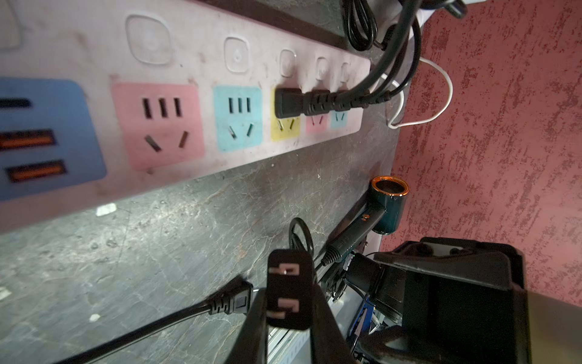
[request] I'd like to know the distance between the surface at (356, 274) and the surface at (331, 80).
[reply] ~35.6 cm
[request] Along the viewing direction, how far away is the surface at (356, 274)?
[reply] ~40.9 cm
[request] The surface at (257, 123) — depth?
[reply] ~13.4 cm
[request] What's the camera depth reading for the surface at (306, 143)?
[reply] ~18.1 cm
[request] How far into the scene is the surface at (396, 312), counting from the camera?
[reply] ~34.0 cm
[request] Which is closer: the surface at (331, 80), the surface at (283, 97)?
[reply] The surface at (283, 97)
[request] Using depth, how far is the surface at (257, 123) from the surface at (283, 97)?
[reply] ~2.5 cm
